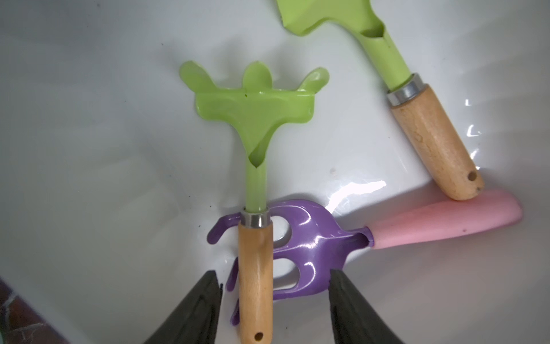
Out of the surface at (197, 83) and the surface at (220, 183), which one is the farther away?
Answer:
the surface at (220, 183)
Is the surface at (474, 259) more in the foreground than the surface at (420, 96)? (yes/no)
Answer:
no
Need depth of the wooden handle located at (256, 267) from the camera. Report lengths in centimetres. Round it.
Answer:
12cm
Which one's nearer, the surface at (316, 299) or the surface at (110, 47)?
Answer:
the surface at (110, 47)
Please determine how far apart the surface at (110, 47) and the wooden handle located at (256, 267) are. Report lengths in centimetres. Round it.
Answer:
15cm
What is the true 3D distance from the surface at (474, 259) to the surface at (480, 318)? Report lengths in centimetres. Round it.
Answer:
4cm
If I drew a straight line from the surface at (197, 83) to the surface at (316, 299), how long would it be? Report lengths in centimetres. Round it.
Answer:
17cm
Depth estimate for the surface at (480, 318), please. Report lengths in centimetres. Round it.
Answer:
12cm
